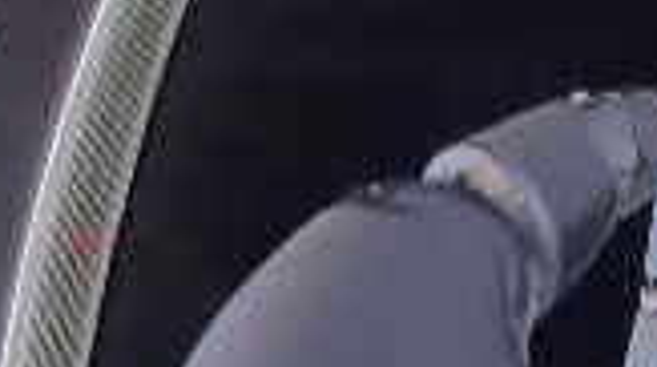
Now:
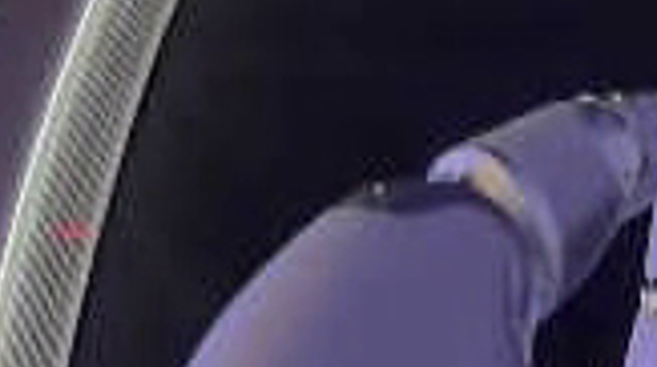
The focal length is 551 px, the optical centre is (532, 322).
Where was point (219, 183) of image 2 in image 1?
[232, 182]
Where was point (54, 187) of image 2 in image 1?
[66, 197]
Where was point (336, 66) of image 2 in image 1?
[346, 61]
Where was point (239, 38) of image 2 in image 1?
[248, 41]
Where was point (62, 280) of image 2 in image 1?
[77, 288]
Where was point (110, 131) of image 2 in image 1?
[121, 140]
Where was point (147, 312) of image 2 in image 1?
[163, 314]
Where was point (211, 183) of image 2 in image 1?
[224, 183]
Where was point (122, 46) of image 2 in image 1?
[131, 56]
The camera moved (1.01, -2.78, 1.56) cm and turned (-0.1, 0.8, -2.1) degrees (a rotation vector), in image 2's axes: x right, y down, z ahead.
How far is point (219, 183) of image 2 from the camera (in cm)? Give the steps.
Match in image 1: (232, 182)
Lens distortion: too large to triangulate
Estimated depth: about 93.0 cm
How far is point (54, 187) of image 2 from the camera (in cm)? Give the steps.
Match in image 1: (66, 197)
Lens distortion: too large to triangulate
Estimated depth: about 102.8 cm
